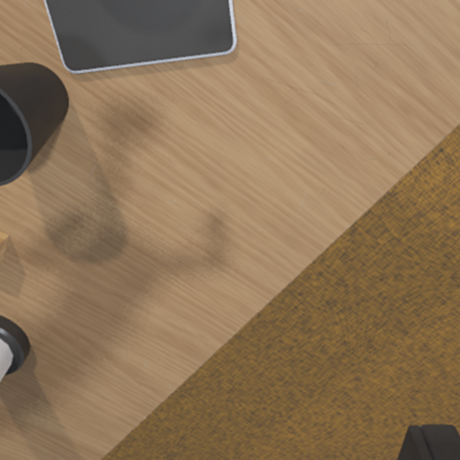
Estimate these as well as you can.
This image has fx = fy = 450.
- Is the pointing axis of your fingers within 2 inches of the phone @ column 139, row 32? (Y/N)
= N.
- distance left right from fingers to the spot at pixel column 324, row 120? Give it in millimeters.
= right 91
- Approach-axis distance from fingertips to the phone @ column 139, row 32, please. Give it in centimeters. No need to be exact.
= 32
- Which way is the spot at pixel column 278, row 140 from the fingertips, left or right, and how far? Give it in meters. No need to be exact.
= right 0.05
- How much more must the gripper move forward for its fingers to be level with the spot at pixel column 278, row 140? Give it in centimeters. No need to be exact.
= 32
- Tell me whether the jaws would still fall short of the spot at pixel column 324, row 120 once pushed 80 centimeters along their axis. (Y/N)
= N.
